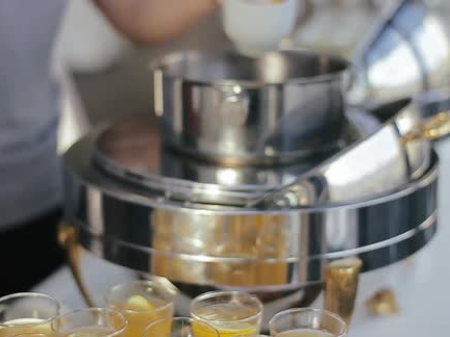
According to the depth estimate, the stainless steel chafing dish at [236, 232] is 1.36 m from the camera.
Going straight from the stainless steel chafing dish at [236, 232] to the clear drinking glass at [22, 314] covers 0.23 m.
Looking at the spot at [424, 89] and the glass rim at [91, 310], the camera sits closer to the glass rim at [91, 310].
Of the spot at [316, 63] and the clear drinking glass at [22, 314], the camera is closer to the clear drinking glass at [22, 314].
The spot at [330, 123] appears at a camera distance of 1.50 m.
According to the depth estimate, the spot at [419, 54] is 1.97 m from the camera.
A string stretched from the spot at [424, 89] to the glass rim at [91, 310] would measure 0.84 m.
